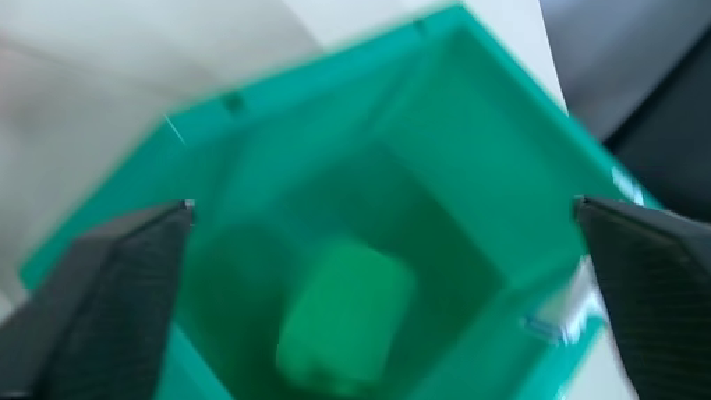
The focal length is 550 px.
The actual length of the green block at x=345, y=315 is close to 0.060 m.
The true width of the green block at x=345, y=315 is 0.042 m.
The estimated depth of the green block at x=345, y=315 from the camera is 0.210 m.
